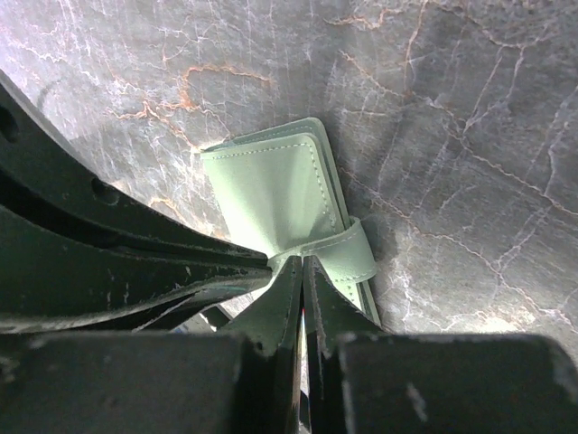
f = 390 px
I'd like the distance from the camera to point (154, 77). Roughly 22.1 centimetres from the viewpoint.
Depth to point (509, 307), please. I'd say 12.4 centimetres.
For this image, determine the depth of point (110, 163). Estimated at 32.0 centimetres.
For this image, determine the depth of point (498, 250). The depth is 11.9 centimetres.
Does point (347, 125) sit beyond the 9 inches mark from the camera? Nope.
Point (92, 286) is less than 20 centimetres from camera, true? Yep.
